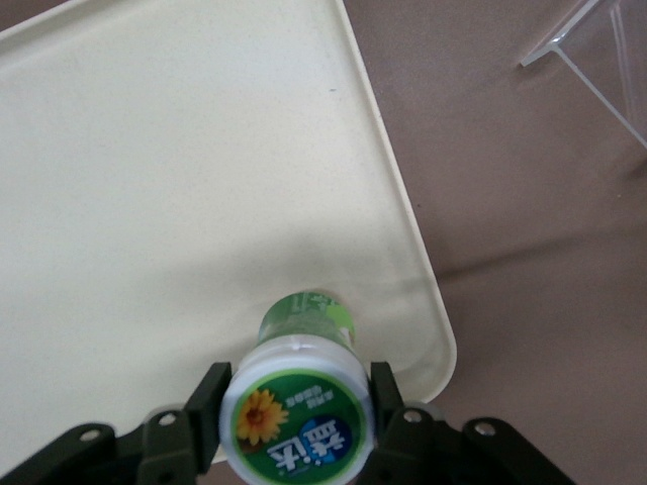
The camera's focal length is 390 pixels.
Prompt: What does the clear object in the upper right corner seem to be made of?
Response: It seems to be made of transparent plastic.

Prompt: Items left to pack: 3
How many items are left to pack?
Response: 3 items

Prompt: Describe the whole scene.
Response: A black gripper at the bottom of the view is around a small white and green container with a flower on its lid. Behind it is a large cream-colored tray resting on a brownish surface. Part of a clear object shows in the upper right corner.

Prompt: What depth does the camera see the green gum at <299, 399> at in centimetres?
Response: 12.6

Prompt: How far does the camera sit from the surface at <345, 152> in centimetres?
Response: 21.1

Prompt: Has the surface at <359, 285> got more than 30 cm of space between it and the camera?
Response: no

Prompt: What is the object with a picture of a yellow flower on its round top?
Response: A small gum container

